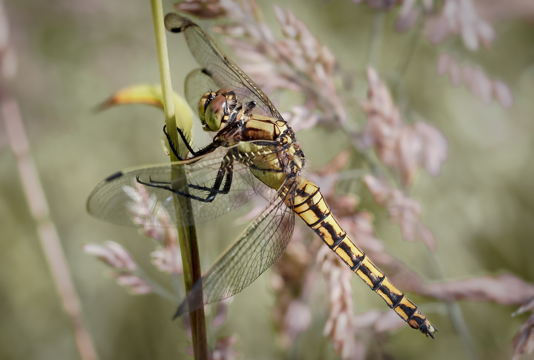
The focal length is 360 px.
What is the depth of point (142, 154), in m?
0.072
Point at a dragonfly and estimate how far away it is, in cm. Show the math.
Location: (242, 179)
Opposite edges: (165, 18), (429, 336)
Size in the image = √((429 - 165)² + (336 - 18)²) = 413 px
Physical size ≈ 5.9 cm
Depth = focal length · physical size / size in the image = 360 · 5.9 / 413 = 5.1 cm
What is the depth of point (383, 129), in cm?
6.2
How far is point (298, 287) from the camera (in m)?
0.065
